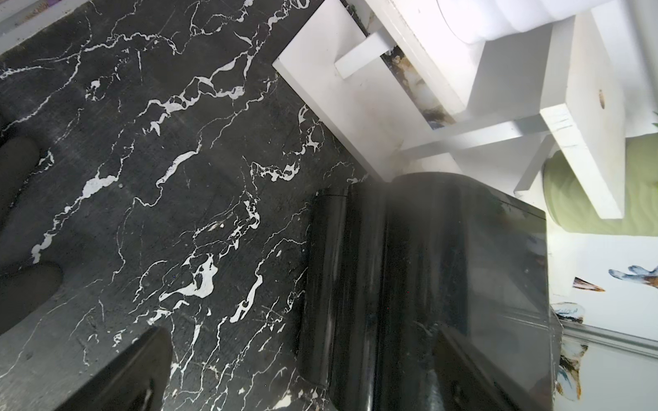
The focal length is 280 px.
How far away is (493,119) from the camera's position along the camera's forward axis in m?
0.337

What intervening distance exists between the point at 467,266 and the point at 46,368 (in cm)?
32.7

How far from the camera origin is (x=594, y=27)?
288 mm

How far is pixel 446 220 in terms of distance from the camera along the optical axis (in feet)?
0.720

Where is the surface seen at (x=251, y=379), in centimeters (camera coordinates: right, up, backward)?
(-8.4, -17.1, -30.0)

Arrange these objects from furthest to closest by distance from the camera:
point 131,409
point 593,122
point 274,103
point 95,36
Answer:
point 274,103
point 593,122
point 95,36
point 131,409

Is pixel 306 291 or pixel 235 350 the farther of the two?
pixel 306 291

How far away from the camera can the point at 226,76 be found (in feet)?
0.970

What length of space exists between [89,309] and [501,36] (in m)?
0.425

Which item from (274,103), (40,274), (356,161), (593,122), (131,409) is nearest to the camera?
(131,409)

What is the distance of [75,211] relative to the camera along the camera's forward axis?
213 mm

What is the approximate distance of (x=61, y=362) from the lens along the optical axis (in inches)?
8.15

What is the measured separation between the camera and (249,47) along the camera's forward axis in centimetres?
31.3

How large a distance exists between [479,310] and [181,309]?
255 mm

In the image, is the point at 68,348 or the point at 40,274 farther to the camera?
the point at 68,348

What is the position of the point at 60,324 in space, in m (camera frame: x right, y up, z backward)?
(-0.214, -0.088, -0.207)

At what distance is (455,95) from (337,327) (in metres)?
0.236

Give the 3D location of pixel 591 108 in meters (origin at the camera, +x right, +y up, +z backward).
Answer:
(0.224, 0.080, -0.257)

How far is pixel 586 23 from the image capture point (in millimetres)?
271

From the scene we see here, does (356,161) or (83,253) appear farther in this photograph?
(356,161)

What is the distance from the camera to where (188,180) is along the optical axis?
26.8 cm

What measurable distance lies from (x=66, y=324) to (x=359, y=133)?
1.192ft

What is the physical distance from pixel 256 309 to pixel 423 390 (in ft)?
0.581
